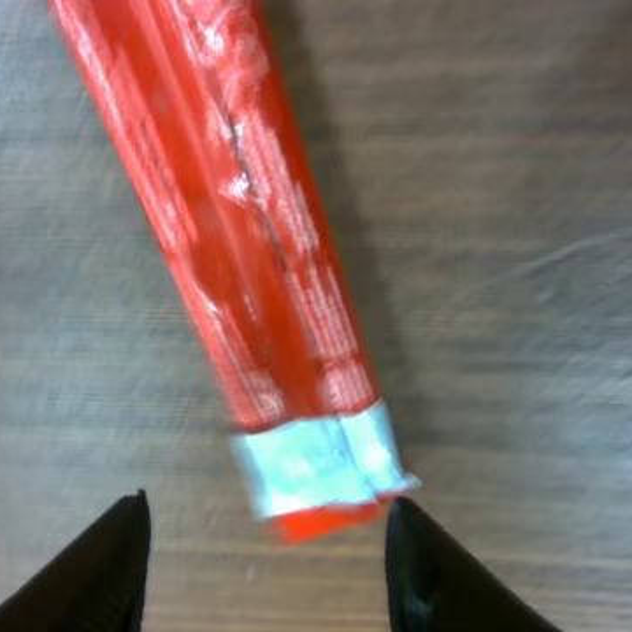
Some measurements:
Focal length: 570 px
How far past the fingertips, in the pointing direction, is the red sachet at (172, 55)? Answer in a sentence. The axial distance from the jaws to the red sachet at (172, 55) is 20mm.
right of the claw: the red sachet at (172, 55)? no
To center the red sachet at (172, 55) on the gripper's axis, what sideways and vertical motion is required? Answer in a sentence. Aligning the claw with the red sachet at (172, 55) in the gripper's frame takes 14mm left and 71mm up.
